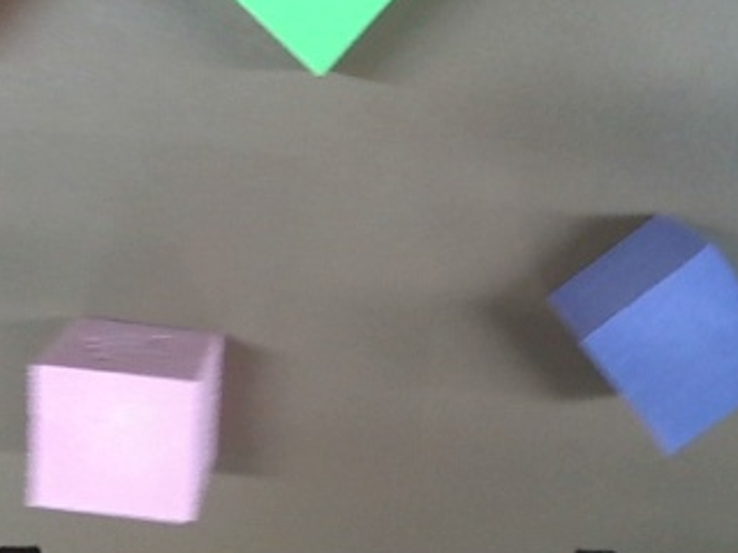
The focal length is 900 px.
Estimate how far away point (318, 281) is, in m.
0.39
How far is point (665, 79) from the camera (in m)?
0.37
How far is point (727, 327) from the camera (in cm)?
33.5
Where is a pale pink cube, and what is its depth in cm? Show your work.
Location: (128, 422)
Edge pixels: (110, 514), (132, 326)
Apparent size = sqrt((132 - 110)^2 + (514 - 326)^2) = 189 px
Real size ≈ 7.7 cm
Distance = focal length * real size / apparent size = 900 * 7.7 / 189 = 36.7 cm
